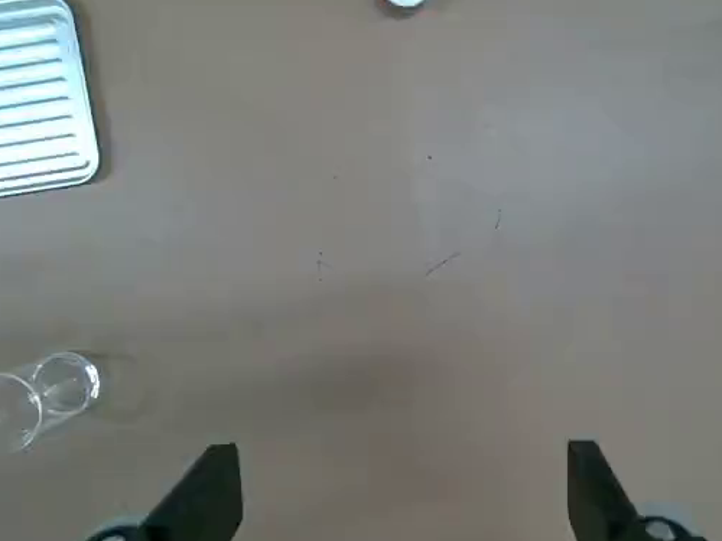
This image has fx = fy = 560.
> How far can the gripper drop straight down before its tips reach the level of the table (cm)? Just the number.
44.8
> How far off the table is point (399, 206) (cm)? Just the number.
0.0
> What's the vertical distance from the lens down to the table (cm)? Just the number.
59.9
